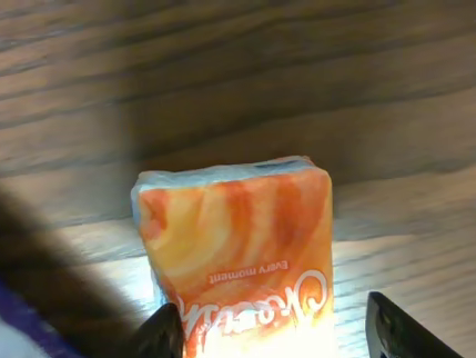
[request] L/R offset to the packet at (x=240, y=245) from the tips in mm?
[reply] left by 6 mm
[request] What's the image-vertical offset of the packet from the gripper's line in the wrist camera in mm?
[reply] up by 24 mm
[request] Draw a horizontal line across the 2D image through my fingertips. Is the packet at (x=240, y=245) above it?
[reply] yes
